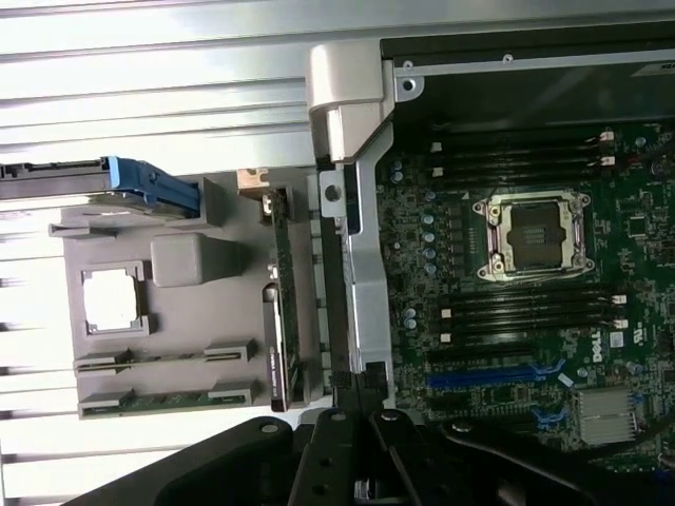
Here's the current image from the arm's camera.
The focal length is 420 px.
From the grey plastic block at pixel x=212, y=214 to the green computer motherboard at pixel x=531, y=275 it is 273 mm.
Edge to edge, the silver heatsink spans 44 mm.
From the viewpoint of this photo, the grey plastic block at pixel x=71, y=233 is 327 mm away.
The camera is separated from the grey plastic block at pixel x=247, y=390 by 344 mm.
